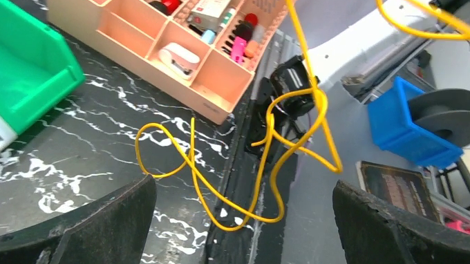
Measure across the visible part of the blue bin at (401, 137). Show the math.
Actual span: about 23.3 cm
Edge pixels: (383, 94), (431, 165)
Span in pixels = sqrt((431 - 383)^2 + (165 - 94)^2) = 86 px
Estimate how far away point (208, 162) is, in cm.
49.7
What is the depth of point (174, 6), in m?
0.584
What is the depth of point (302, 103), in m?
0.501
